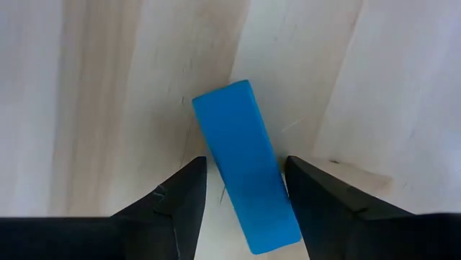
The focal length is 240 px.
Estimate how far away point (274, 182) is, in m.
0.099
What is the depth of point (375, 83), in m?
0.106
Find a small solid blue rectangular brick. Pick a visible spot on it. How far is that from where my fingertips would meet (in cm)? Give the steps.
Where the fingertips would meet: pixel (252, 168), depth ≈ 10.9 cm
Small solid blue rectangular brick: pixel (227, 115), depth ≈ 9.3 cm
Ahead = object depth - fingertip depth = 9.3 - 10.9 = -1.6 cm
Right of the fingertips ≈ -1.1 cm
Down from the fingertips ≈ -2.4 cm
Total distance = √(ahead² + right² + down²) = √((-1.6)² + (-1.1)² + (-2.4)²) = 3.1 cm
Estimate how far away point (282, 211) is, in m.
0.101
